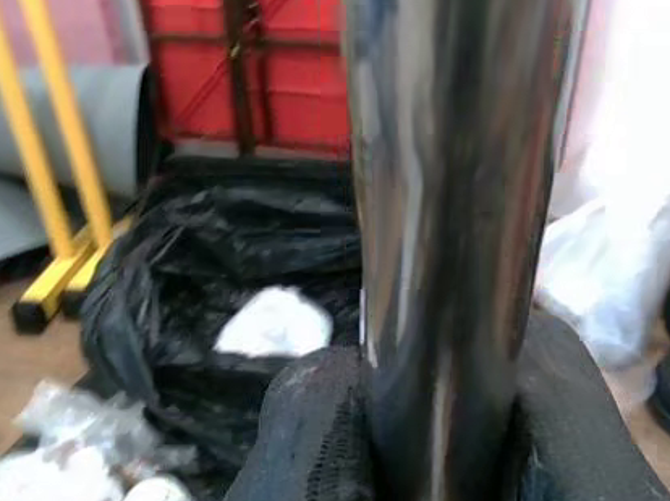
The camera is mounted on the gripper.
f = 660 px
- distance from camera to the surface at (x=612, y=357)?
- 41.4 inches
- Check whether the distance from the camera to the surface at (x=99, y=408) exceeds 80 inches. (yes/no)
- no
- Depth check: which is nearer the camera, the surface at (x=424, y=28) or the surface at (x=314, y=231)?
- the surface at (x=424, y=28)
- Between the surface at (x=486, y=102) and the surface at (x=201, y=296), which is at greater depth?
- the surface at (x=201, y=296)
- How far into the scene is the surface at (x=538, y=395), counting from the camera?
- 2.8 inches
